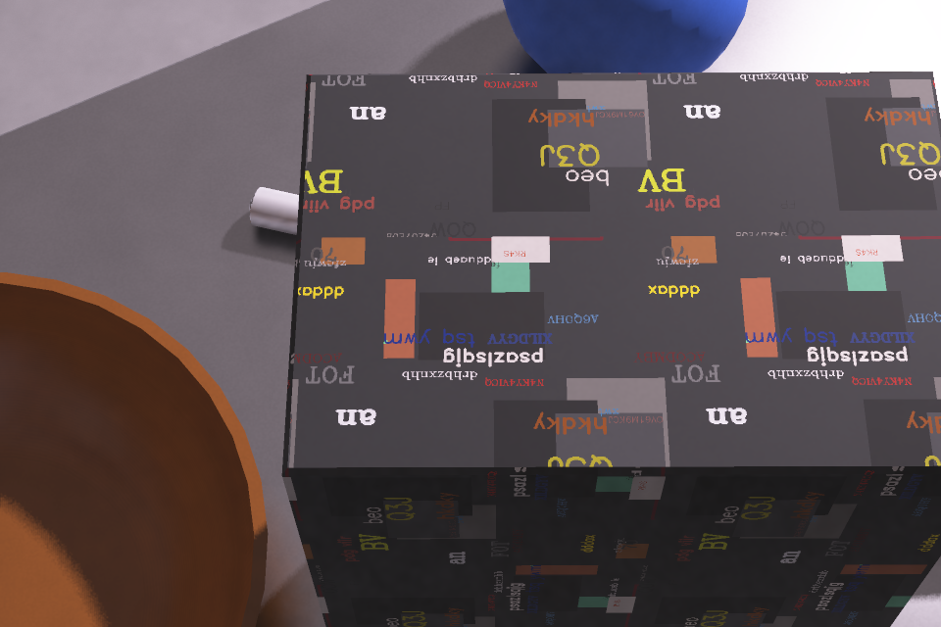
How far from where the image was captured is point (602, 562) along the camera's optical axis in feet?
0.81

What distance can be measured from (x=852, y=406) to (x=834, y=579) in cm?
4.4

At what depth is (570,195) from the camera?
0.24 metres

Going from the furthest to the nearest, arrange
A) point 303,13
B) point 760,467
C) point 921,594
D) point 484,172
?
point 303,13 → point 921,594 → point 484,172 → point 760,467

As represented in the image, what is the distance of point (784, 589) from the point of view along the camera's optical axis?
257mm

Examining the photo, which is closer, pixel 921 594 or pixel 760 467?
pixel 760 467

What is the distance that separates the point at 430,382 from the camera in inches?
8.72

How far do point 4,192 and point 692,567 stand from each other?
0.854 feet

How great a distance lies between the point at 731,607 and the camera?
0.27 metres

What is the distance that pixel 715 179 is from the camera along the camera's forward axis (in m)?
0.24

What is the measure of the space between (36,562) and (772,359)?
22.4 cm

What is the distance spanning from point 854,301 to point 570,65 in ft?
0.67

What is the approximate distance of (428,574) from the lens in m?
0.25

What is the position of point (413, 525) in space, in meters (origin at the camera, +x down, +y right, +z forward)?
(0.030, -0.008, 0.232)

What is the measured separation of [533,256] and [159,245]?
0.22 metres

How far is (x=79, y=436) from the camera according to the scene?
39.5 cm

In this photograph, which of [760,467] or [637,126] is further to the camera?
[637,126]

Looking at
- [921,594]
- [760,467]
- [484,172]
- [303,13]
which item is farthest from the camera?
[303,13]

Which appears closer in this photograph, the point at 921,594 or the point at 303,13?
the point at 921,594

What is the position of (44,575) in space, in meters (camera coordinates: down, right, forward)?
(0.062, -0.101, 0.384)

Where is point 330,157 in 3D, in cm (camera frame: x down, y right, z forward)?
(-2.3, -2.1, 23.9)

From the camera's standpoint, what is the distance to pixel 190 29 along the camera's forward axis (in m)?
1.29

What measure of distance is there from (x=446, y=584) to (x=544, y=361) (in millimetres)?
50
